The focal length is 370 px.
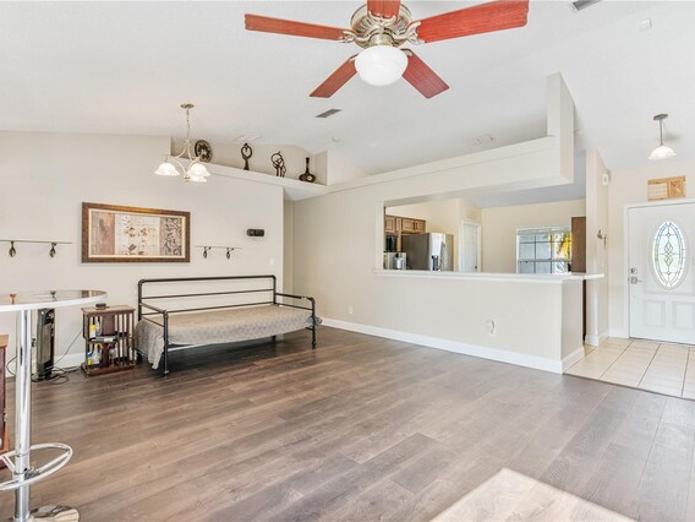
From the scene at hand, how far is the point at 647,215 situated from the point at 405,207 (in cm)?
412

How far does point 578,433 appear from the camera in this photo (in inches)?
102

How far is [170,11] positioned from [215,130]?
2.56 meters

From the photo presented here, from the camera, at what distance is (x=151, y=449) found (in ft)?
7.62

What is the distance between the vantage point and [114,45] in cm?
245

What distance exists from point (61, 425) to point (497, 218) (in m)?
8.43

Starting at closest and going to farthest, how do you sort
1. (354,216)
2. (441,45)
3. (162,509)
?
1. (162,509)
2. (441,45)
3. (354,216)

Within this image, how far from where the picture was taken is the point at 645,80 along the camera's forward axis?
3.80 meters

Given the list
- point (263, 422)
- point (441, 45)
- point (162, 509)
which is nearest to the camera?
point (162, 509)

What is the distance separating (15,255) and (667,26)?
6.44m

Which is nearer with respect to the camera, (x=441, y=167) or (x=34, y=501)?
(x=34, y=501)

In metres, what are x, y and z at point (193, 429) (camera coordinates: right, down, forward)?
(-1.10, 1.20, 2.60)

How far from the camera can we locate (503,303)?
4.43 m

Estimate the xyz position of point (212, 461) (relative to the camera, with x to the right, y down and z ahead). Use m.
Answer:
(-0.82, 1.21, 2.20)

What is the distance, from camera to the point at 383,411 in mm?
2935

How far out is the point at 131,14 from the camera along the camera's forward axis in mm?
2184

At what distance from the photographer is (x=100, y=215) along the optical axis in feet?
13.9

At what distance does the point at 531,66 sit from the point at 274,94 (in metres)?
2.69

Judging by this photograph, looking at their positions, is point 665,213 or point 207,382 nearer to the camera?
point 207,382

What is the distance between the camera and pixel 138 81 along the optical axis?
3000 millimetres

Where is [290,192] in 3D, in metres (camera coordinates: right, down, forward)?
(-1.03, -1.22, 6.57)

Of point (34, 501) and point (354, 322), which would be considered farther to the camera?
point (354, 322)

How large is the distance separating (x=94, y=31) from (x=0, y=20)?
451 millimetres
